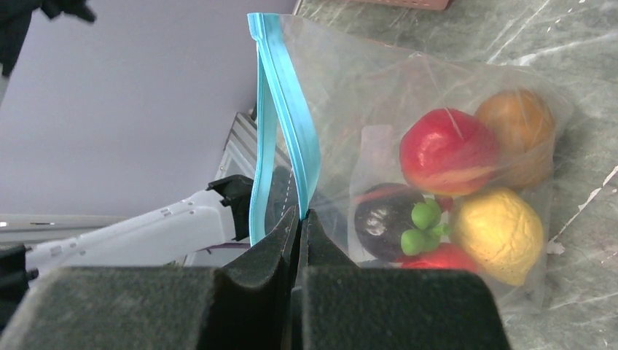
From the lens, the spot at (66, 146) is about 0.544 m away.
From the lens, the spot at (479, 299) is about 0.031 m away.
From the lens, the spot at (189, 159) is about 0.689 m away.
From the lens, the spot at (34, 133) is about 0.509 m away.
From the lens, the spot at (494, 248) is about 0.238 m away.
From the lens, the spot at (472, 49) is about 0.341 m away.
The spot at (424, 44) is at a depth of 0.382 m.
